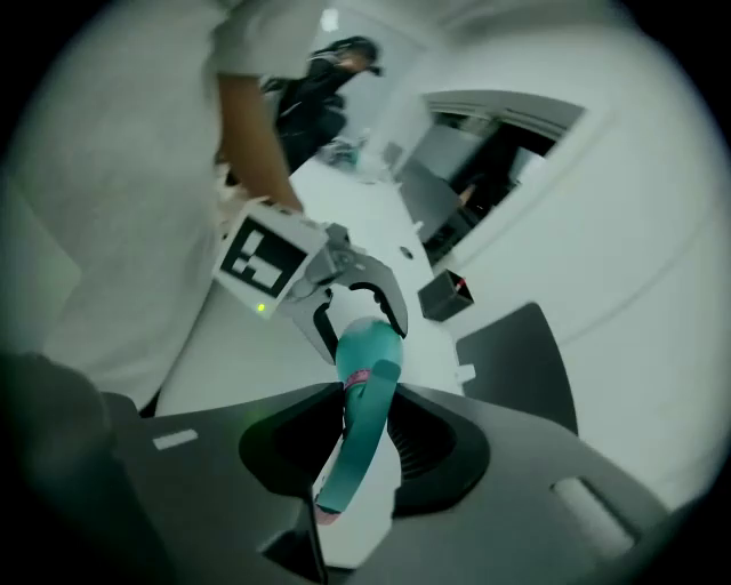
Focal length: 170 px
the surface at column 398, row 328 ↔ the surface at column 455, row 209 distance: 0.580 meters.
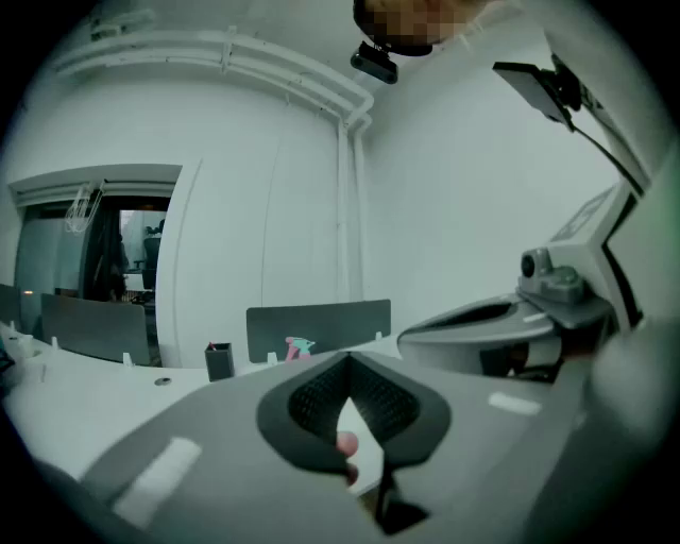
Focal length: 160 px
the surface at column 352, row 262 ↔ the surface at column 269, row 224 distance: 0.625 meters.
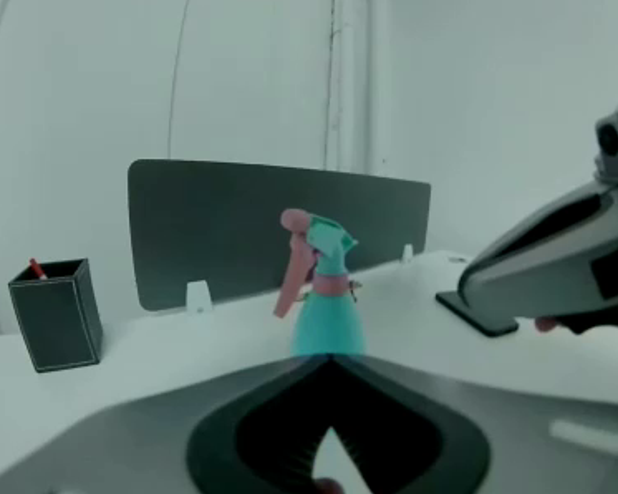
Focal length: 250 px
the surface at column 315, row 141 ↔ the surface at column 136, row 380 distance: 0.771 meters.
